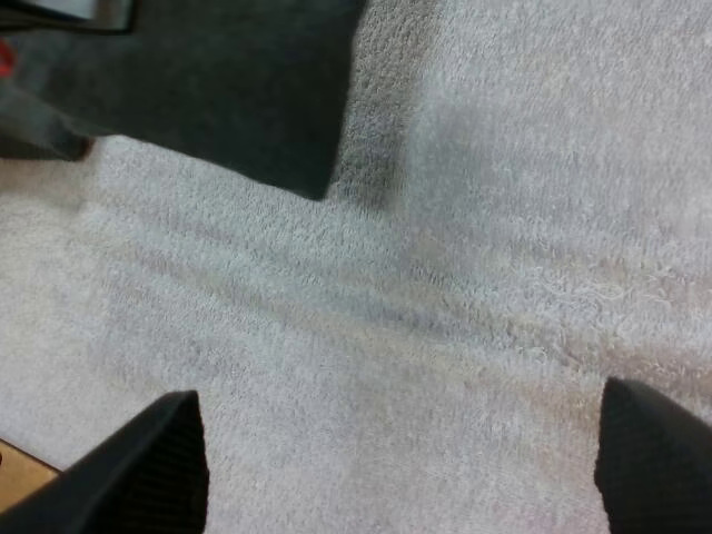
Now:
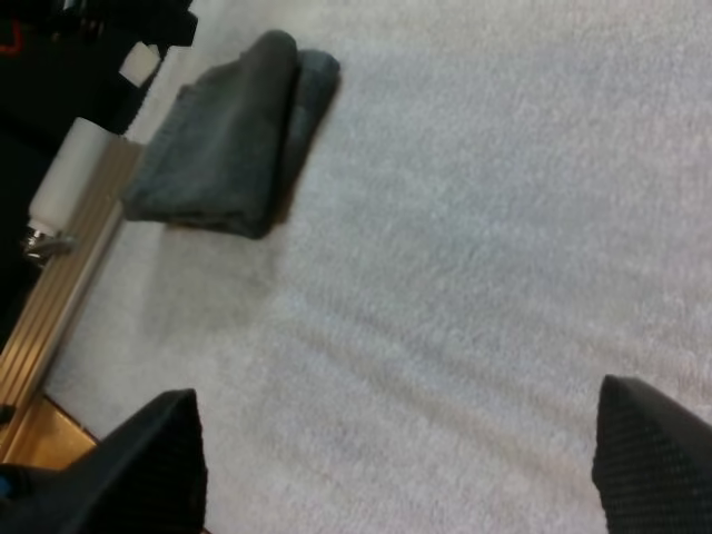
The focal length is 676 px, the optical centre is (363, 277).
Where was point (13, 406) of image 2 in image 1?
out of view
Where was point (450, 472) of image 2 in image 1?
[306, 371]
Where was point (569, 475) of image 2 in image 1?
[418, 354]
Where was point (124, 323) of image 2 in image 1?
out of view
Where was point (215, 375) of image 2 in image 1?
[52, 314]
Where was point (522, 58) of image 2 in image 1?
out of view
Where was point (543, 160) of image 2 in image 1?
[368, 43]
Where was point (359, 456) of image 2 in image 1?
[216, 372]
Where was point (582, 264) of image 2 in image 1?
[415, 145]
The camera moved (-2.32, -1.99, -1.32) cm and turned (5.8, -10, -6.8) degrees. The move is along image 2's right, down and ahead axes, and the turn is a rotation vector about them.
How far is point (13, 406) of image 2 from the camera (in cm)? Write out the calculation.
Match in image 1: out of view, so can't triangulate
Estimated depth ≈ 64.8 cm
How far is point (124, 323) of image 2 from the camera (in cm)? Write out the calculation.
Match in image 1: out of view, so can't triangulate
Estimated depth ≈ 61.8 cm
